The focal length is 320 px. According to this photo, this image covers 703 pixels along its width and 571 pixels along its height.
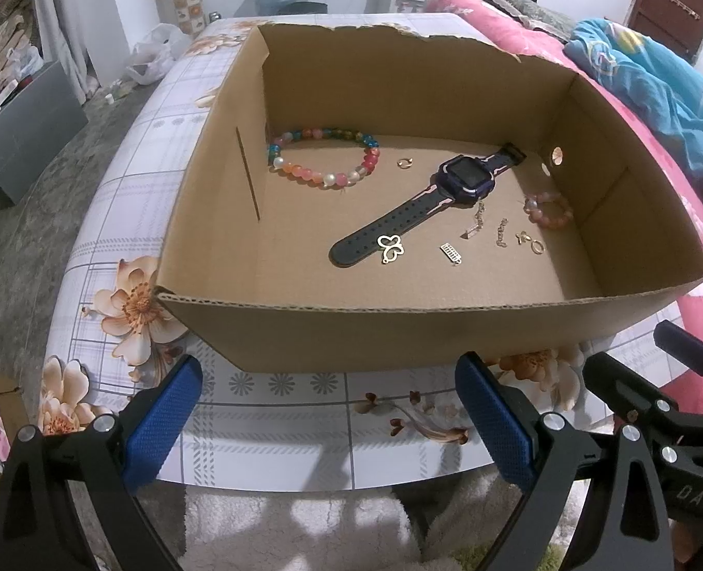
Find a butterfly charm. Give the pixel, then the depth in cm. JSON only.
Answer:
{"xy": [391, 247], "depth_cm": 21.4}

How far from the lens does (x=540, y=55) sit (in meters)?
0.397

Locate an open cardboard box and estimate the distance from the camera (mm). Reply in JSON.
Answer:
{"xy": [431, 336], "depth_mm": 112}

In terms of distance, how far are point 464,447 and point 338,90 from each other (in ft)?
0.893

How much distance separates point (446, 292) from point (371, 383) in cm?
7.9

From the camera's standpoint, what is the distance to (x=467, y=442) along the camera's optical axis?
165 mm

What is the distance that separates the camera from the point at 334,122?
0.827ft

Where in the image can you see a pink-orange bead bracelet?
(548, 209)

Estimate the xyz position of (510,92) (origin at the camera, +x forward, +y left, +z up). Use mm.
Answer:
(224, -148, 172)

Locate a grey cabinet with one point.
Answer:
(29,121)

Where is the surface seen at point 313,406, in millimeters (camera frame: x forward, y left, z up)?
(170, 20, -69)

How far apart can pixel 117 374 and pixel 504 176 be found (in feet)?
1.152

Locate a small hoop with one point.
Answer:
(404, 163)

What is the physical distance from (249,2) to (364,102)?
1.958m

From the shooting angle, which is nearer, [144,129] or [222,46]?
[144,129]

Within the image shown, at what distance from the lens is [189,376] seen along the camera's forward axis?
91 mm

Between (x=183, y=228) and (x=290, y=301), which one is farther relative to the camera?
(x=290, y=301)

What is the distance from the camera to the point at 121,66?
1033mm

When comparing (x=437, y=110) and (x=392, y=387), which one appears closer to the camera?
(x=392, y=387)

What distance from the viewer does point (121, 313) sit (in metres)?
0.176

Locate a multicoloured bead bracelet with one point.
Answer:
(321,156)

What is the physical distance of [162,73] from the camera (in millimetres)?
1077

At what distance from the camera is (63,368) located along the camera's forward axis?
15.0cm
